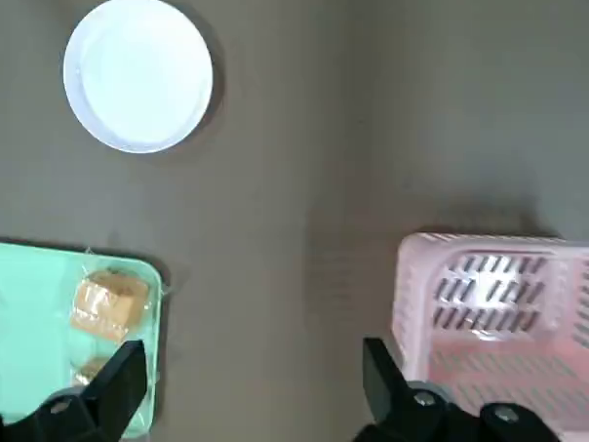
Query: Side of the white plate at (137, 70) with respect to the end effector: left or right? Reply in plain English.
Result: I'd say left.
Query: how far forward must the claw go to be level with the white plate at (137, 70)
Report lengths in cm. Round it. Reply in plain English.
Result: 34 cm forward.
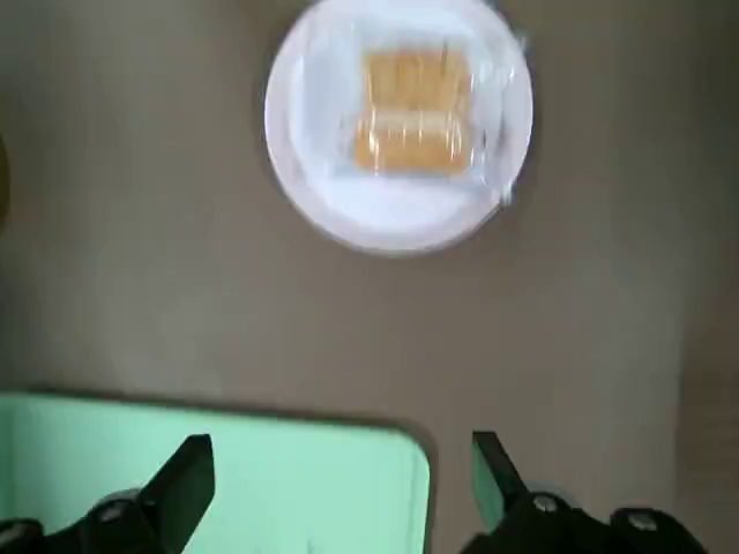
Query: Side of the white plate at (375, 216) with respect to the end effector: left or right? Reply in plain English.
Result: I'd say right.
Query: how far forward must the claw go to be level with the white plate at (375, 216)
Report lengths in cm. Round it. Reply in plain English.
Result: 19 cm forward.
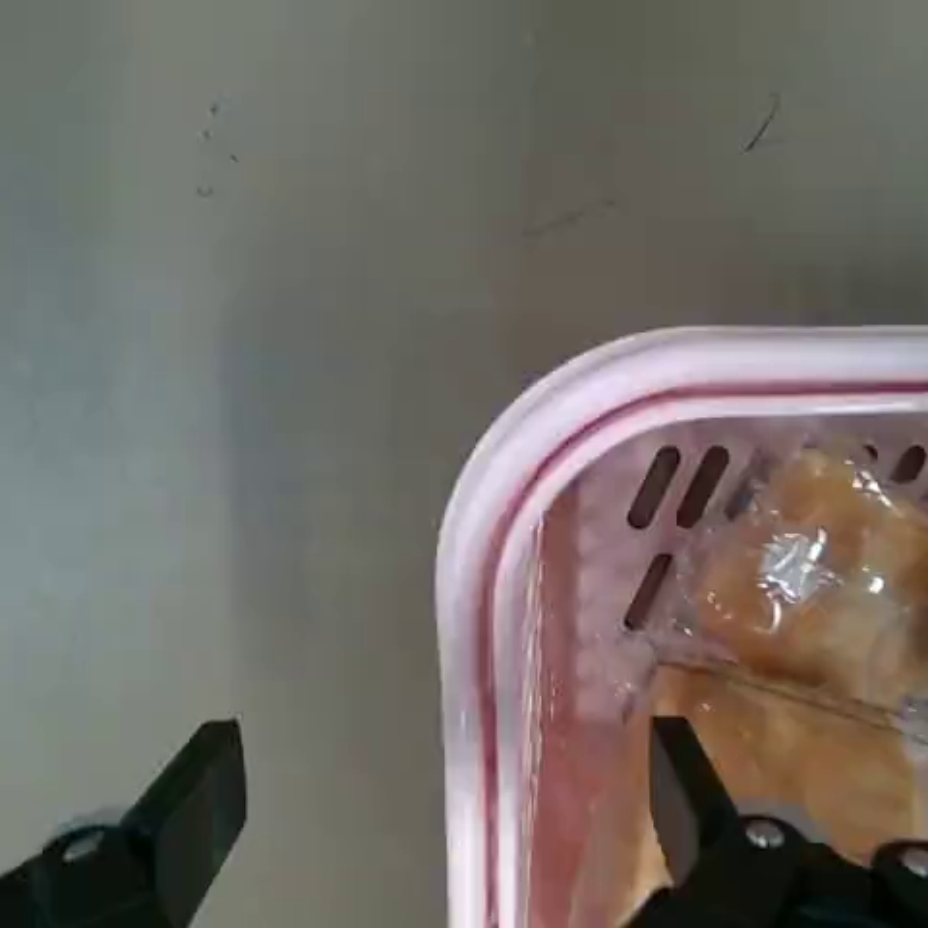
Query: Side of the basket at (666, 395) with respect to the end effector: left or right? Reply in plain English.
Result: I'd say right.
